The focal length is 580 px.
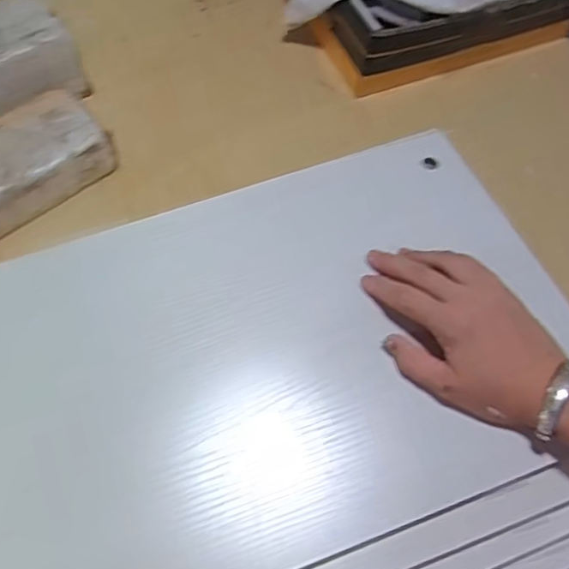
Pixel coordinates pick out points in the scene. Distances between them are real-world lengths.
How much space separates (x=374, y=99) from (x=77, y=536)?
0.579 meters

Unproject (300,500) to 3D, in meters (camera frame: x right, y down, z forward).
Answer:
(0.013, 0.206, 0.574)

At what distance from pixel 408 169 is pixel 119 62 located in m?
0.410

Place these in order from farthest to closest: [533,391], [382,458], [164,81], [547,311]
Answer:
[164,81] → [382,458] → [547,311] → [533,391]

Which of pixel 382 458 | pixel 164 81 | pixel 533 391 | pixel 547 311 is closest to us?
pixel 533 391

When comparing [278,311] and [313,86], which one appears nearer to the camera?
[278,311]

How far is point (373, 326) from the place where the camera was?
1.862 feet

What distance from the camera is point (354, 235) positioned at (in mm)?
565

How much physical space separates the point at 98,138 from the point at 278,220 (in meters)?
0.215

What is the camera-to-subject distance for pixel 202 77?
72.8 centimetres

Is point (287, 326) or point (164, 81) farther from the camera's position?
point (164, 81)

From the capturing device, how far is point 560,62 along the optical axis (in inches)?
31.30

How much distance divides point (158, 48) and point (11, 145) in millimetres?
259

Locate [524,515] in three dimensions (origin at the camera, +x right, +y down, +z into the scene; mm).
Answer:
(176, 171, 466)

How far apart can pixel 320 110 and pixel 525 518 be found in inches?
18.94

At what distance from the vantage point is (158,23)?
2.487 feet

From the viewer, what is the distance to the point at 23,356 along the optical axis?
527mm

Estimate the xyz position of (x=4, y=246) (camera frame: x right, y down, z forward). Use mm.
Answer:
(-297, -41, 586)

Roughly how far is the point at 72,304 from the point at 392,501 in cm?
35.2

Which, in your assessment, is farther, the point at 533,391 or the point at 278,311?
the point at 278,311

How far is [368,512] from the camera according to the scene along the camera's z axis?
555mm

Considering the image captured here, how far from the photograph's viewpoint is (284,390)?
59.6 centimetres

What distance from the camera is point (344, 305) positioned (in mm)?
576
